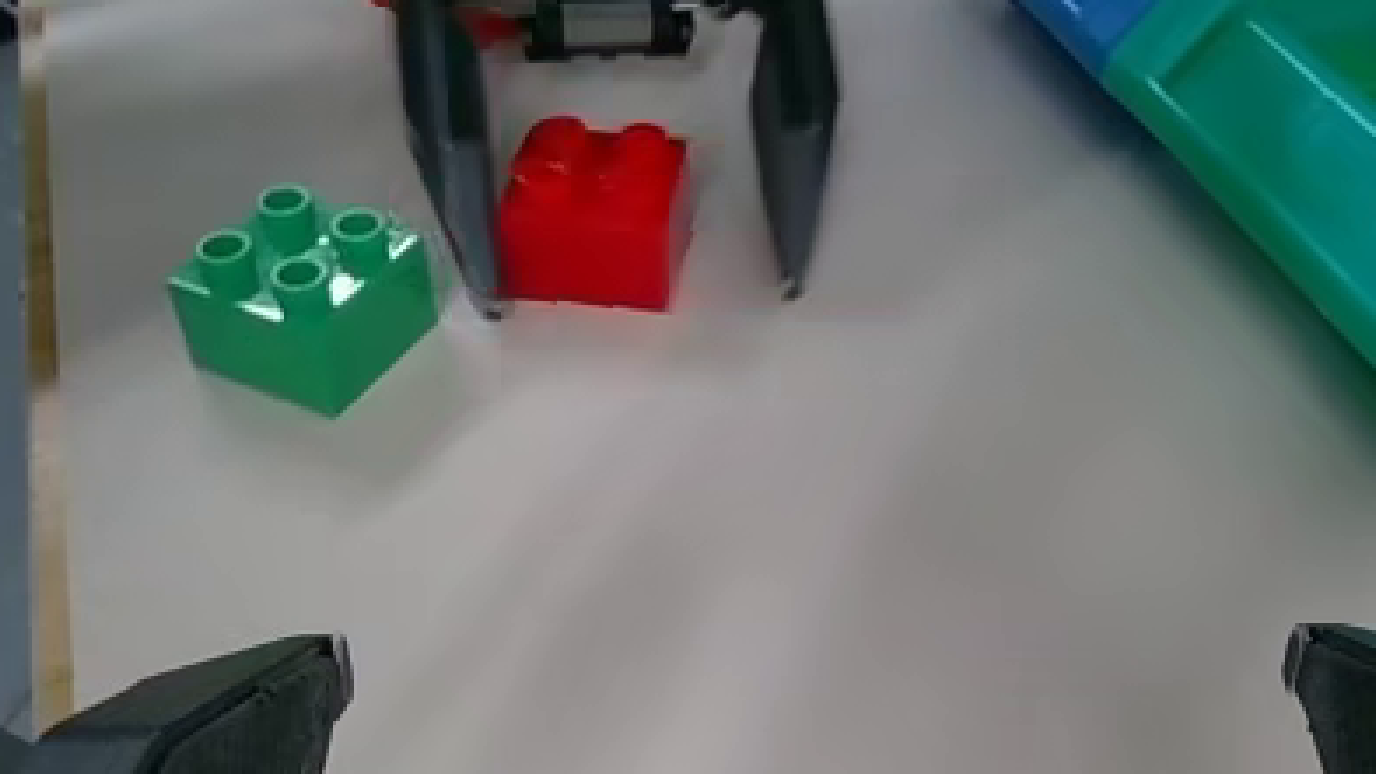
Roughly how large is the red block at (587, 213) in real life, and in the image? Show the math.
Real size ~ 3.4 cm
Endpoints: (498, 209), (687, 219)
Size in pixels = sqrt((687 - 498)**2 + (219 - 209)**2) = 189 px
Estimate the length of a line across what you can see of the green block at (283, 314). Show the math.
Real size ~ 3.9 cm
Endpoints: (224, 374), (382, 215)
Size in pixels = sqrt((382 - 224)**2 + (374 - 215)**2) = 224 px
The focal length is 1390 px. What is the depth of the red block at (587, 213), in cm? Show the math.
Distance from the camera = focal length * real size / size in pixels = 1390 * 3.4 / 189 = 25.0 cm
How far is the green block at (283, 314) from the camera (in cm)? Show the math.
Distance from the camera = focal length * real size / size in pixels = 1390 * 3.9 / 224 = 24.2 cm
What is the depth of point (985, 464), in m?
0.24
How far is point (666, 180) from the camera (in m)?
0.25
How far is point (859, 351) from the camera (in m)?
0.26
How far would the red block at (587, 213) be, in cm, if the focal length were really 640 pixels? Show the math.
Distance from the camera = focal length * real size / size in pixels = 640 * 3.4 / 189 = 11.5 cm
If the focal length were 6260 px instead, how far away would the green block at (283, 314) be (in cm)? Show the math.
Distance from the camera = focal length * real size / size in pixels = 6260 * 3.9 / 224 = 109.0 cm
